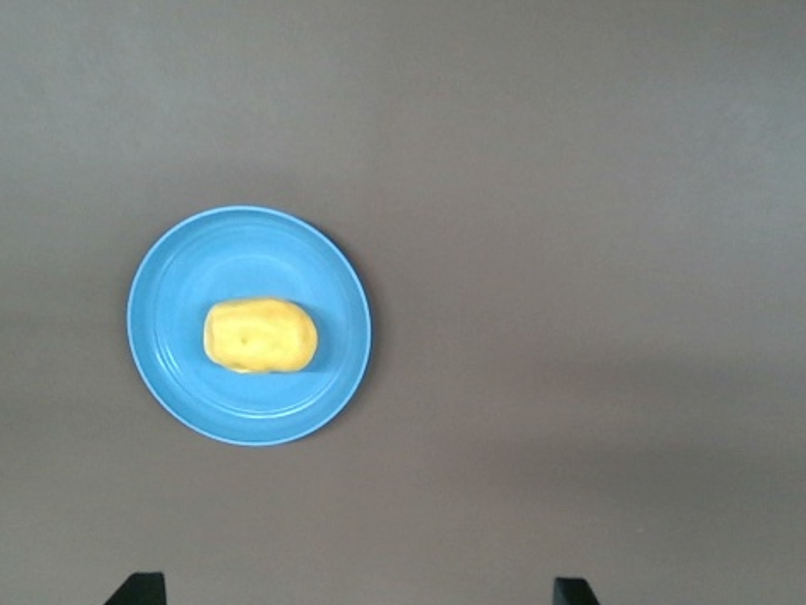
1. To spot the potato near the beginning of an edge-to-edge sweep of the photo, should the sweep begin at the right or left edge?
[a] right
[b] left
b
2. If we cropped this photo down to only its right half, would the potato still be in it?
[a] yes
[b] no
b
